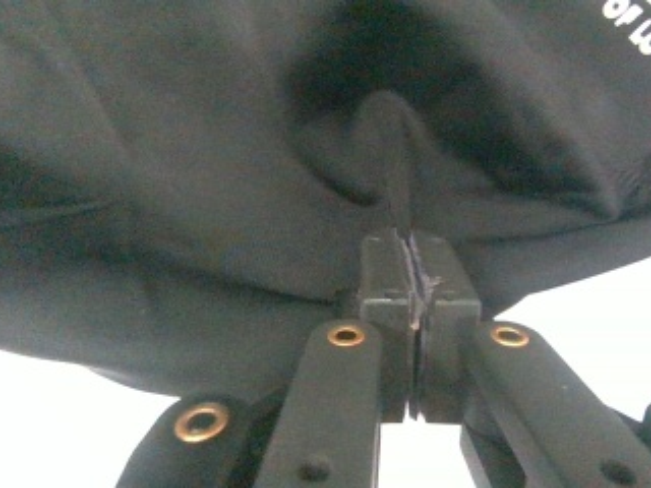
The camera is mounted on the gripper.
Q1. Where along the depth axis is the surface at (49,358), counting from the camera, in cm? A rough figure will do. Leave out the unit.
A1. 12

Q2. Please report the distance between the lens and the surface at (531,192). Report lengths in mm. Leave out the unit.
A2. 118

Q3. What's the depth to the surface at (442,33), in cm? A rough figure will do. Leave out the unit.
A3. 11

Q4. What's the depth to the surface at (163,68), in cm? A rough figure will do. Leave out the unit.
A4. 13

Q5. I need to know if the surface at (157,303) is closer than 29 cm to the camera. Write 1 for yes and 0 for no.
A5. 1

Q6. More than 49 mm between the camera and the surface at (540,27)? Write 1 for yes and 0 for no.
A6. 1

